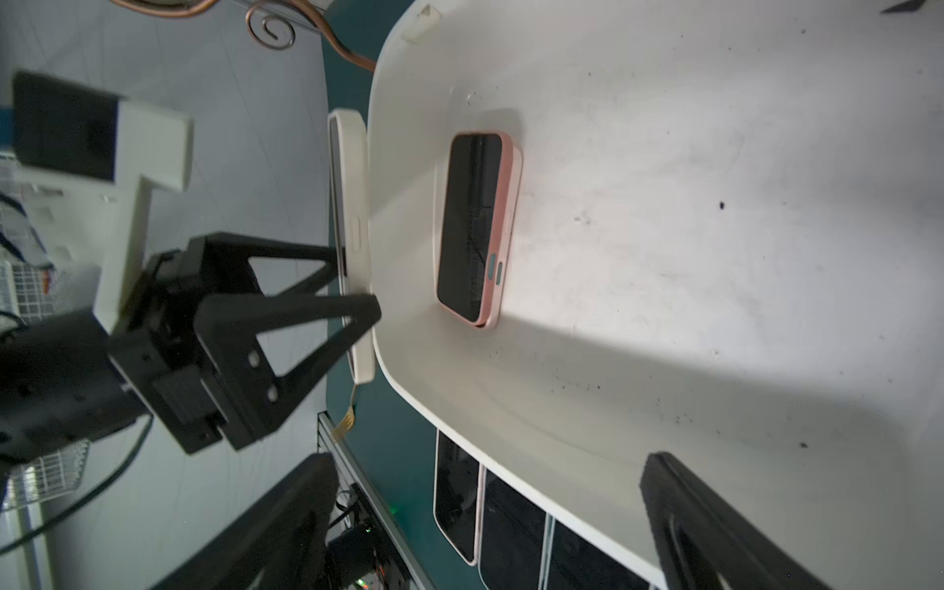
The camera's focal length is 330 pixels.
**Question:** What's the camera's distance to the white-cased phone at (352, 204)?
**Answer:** 19.0 centimetres

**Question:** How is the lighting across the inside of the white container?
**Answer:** Uneven, with a shadow across the lower part

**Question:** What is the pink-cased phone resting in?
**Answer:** A white tub

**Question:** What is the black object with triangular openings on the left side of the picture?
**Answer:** It is a robot gripper with black fingers.

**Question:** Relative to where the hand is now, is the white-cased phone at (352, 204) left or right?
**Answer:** left

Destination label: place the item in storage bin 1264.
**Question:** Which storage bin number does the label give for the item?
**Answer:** The label says the item goes in storage bin 1264.

